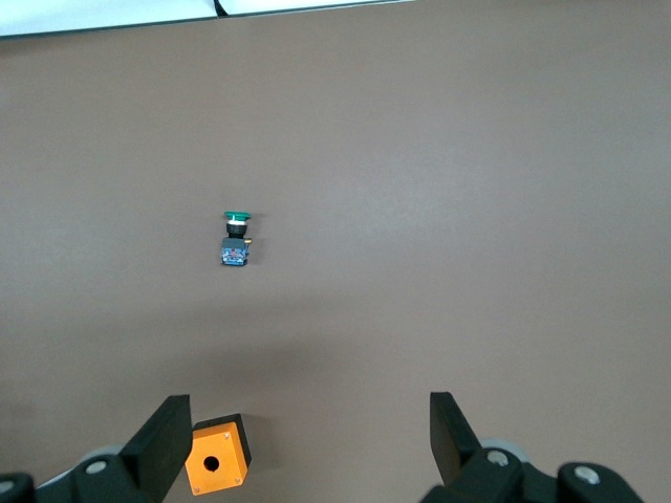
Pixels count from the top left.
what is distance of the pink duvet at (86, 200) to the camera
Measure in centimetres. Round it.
can't see any pink duvet
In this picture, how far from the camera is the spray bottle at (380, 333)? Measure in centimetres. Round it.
no spray bottle in this image
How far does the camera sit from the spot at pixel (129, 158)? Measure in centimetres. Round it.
61
